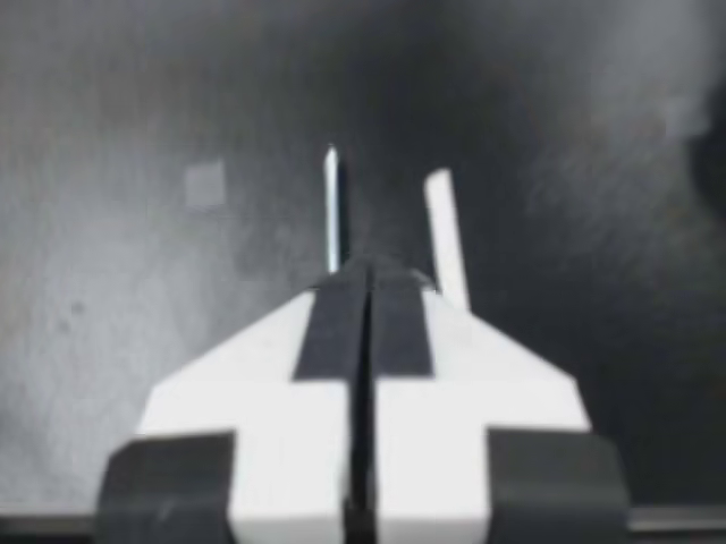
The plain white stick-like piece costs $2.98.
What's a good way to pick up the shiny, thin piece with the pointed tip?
Grip its middle, avoiding the point
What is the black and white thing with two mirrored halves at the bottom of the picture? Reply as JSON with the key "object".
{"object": "gripper"}
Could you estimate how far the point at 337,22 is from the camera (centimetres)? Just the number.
35.2
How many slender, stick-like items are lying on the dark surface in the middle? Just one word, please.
Two
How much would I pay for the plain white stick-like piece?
It costs $2.98
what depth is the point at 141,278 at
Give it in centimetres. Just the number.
33.1
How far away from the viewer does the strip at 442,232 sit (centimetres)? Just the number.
31.6
